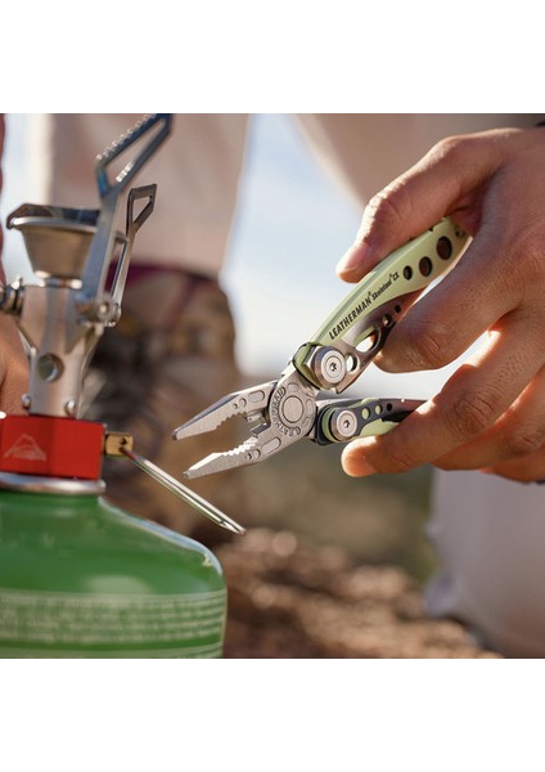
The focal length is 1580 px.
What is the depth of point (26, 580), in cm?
44.2
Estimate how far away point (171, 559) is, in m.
0.465
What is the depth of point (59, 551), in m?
0.448
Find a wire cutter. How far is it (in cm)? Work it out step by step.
Position in the image: (334, 363)
Edges: (185, 476), (465, 234)
Apparent size = √((465 − 185)² + (476 − 234)²) = 370 px
True size ≈ 12.8 cm
Distance = focal length × true size / apparent size = 1580 × 12.8 / 370 = 54.7 cm
